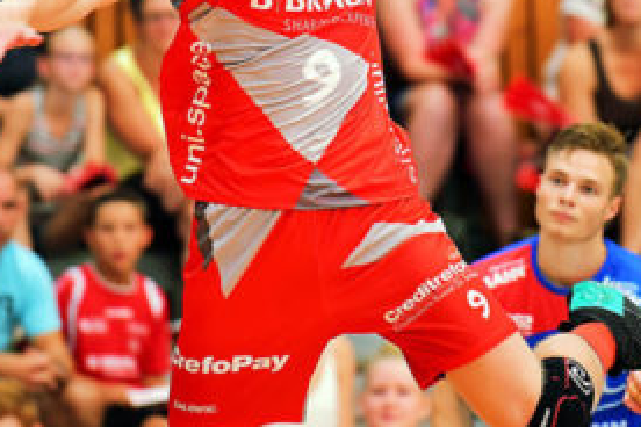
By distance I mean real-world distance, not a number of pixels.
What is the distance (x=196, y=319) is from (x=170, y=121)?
54 centimetres

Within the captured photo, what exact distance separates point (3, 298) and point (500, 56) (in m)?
6.45

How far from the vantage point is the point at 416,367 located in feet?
33.0

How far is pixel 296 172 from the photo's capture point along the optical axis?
978cm

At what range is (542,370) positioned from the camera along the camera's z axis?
9.98 metres

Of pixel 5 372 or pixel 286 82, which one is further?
pixel 5 372

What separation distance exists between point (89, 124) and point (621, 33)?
2.71 m

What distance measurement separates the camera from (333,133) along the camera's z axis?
9826 millimetres

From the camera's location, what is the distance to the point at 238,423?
33.5 ft

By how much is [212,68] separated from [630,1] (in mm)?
8609

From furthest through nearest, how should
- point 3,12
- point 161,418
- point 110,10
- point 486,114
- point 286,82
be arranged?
point 110,10 > point 486,114 > point 161,418 > point 286,82 > point 3,12

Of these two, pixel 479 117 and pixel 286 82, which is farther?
pixel 479 117

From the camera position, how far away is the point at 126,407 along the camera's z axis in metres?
16.3

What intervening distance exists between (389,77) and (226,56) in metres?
9.60

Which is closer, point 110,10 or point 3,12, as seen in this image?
point 3,12

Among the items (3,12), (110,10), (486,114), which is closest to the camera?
(3,12)

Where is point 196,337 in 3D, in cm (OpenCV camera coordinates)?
(-33, 33, 1007)

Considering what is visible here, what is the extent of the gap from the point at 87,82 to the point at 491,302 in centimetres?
882

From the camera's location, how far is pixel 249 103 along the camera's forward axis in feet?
32.3

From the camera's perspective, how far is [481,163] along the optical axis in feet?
62.3

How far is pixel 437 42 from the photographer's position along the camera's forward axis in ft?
63.0

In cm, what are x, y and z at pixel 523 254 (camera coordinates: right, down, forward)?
(67, 13, 1236)

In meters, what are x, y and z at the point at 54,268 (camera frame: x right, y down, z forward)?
(-1.30, 0.27, 18.23)
